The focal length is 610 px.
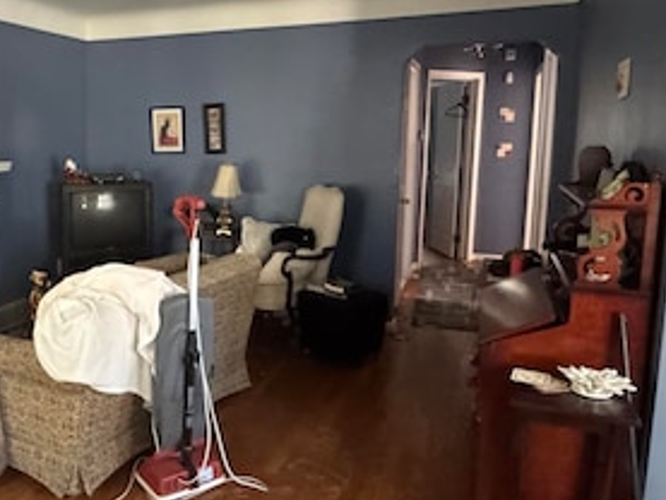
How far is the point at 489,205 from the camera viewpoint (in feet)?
24.8

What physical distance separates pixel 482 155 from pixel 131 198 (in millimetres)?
4374

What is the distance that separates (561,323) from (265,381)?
1979mm

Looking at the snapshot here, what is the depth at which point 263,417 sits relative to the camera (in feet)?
10.5

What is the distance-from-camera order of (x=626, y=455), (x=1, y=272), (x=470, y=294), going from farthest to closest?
1. (x=470, y=294)
2. (x=1, y=272)
3. (x=626, y=455)

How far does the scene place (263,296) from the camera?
4394mm

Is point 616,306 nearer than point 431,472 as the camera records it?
Yes

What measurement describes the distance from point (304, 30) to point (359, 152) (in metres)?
1.01

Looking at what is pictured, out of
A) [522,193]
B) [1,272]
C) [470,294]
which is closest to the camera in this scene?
[1,272]

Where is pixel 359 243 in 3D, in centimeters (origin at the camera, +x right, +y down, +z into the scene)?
(14, -5, 480)

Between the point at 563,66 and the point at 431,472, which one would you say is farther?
the point at 563,66

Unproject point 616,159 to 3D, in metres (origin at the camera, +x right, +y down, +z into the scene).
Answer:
(1.11, -0.38, 2.85)

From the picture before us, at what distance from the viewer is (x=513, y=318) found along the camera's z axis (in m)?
2.31

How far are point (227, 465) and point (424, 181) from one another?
459 cm

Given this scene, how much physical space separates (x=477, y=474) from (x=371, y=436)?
0.97m

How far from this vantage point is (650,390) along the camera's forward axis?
2.10m

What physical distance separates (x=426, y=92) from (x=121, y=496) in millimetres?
4996

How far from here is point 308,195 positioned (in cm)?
462

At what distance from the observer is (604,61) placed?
10.8 feet

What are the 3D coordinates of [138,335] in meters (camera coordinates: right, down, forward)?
(-0.74, 0.32, 2.20)

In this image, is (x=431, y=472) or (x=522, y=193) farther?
(x=522, y=193)

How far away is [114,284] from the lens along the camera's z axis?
2193 mm

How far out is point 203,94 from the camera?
4802 millimetres
